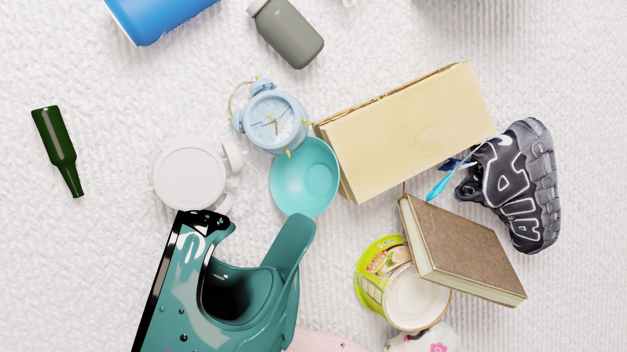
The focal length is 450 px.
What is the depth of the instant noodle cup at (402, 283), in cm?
72.2
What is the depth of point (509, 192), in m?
0.695
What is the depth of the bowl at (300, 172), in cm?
66.4
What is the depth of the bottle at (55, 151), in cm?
58.9
